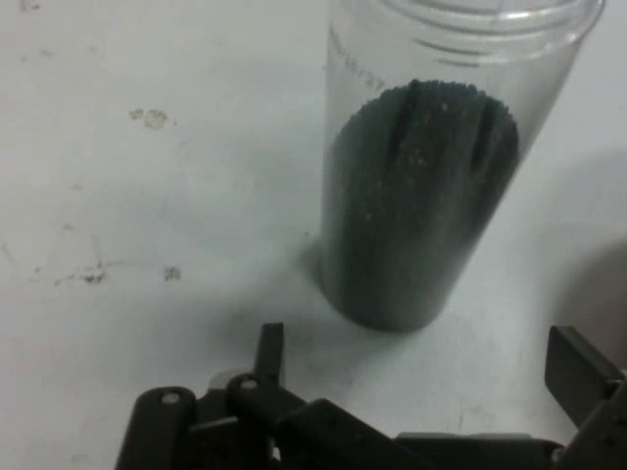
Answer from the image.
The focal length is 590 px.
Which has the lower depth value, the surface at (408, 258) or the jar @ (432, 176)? The jar @ (432, 176)
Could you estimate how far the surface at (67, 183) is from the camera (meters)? Around 0.30 m
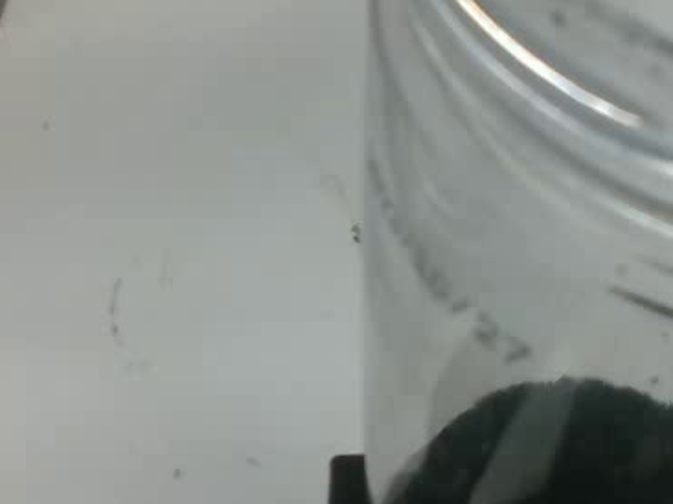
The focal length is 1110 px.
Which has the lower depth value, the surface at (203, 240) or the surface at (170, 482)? The surface at (170, 482)
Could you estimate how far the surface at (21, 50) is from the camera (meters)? Around 0.63 m
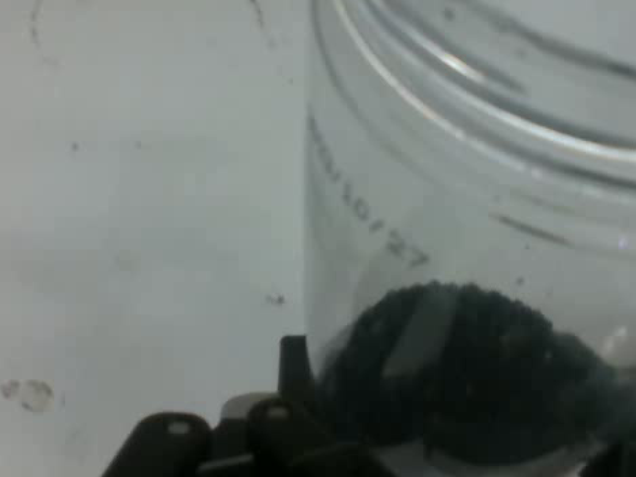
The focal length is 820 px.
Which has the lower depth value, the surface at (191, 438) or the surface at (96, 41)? The surface at (191, 438)
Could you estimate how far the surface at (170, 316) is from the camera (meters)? Around 0.34 m
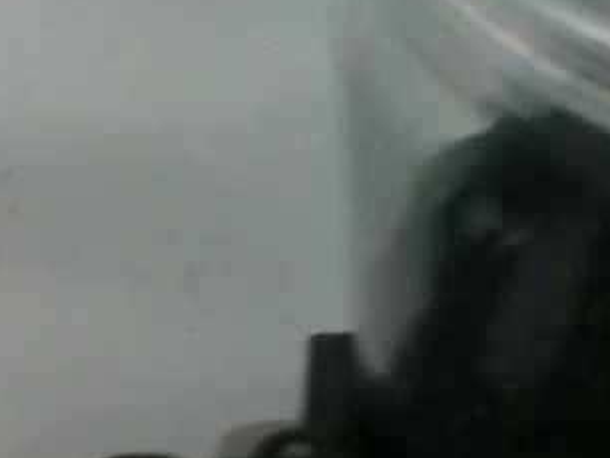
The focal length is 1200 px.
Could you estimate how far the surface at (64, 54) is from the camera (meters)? Around 0.28 m
